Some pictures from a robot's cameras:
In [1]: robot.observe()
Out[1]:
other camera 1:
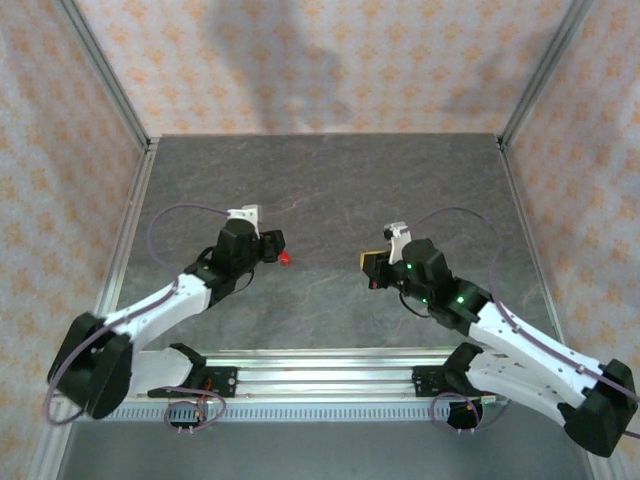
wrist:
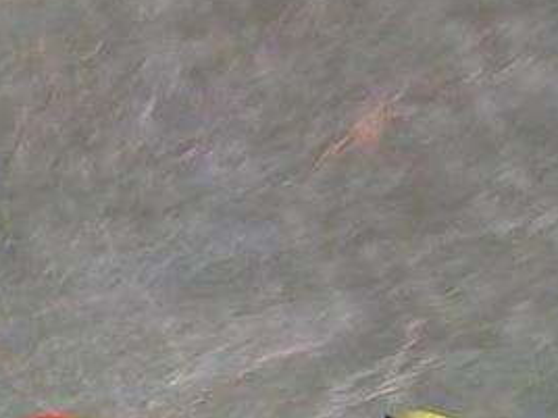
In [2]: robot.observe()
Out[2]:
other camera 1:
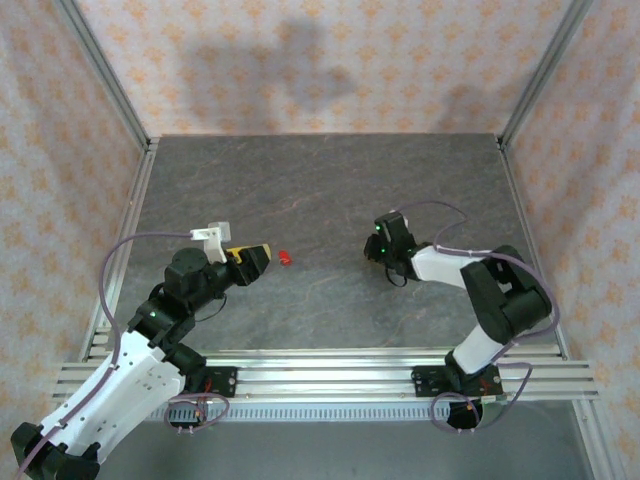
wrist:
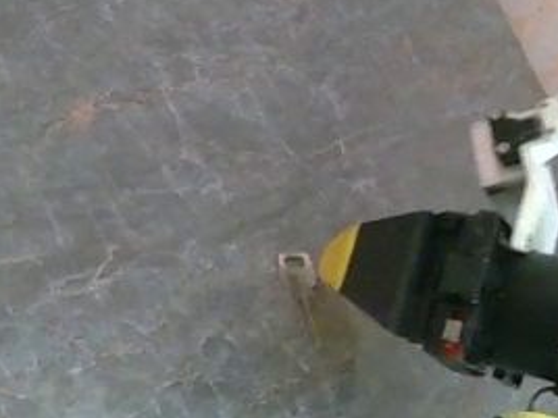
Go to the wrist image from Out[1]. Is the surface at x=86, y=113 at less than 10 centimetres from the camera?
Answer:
Nope.
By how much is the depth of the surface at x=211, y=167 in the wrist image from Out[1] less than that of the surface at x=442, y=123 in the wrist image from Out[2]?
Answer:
38.7 centimetres.
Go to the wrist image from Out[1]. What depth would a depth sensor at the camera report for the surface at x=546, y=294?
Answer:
30.3 centimetres.
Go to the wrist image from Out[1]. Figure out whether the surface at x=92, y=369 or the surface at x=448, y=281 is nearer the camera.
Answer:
The surface at x=92, y=369.
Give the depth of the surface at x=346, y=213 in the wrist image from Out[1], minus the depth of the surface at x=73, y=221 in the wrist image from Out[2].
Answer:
-8.9 centimetres.
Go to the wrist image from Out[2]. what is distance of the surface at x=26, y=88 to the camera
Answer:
37.9 centimetres.
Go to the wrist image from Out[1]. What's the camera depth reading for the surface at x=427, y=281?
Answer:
28.0 centimetres.
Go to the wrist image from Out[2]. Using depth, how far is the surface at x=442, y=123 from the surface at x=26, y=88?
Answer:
36.3 centimetres.
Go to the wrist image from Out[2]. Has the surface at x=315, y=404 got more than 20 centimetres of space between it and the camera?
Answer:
Yep.
